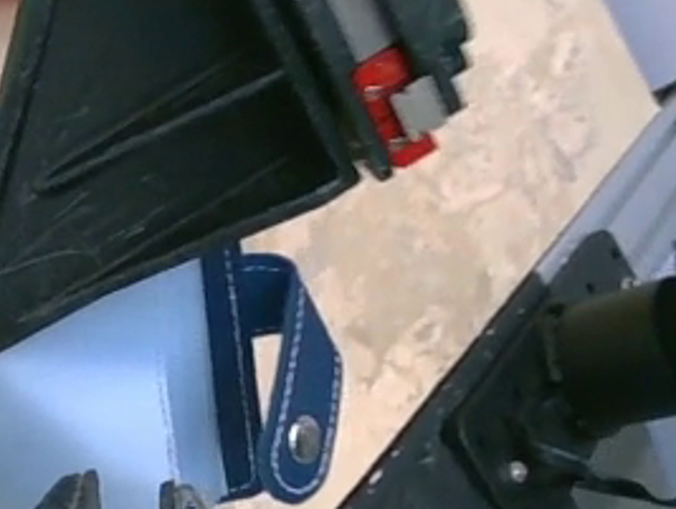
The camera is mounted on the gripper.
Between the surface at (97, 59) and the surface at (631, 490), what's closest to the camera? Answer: the surface at (97, 59)
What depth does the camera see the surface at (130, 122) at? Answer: roughly 0.170 m
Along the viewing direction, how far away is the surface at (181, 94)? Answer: roughly 0.170 m
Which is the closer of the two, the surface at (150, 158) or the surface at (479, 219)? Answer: the surface at (150, 158)
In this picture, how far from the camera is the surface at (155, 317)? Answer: roughly 0.196 m
